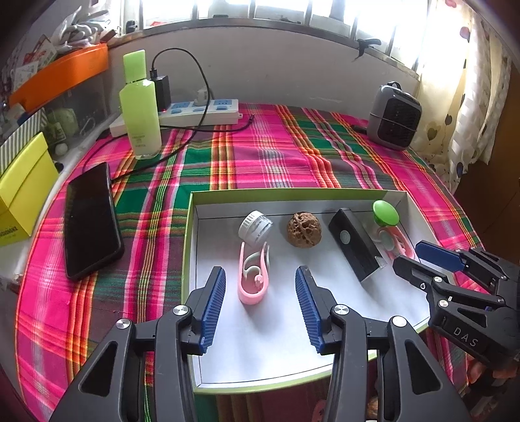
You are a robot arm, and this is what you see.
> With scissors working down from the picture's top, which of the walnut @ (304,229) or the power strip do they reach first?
The power strip.
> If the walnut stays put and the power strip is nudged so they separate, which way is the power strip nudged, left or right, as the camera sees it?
Left.
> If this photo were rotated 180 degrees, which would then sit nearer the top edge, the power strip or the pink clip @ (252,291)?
The pink clip.
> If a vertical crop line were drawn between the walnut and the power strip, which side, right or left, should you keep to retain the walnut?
Right.
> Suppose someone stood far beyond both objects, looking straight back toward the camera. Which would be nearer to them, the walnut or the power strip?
The power strip.
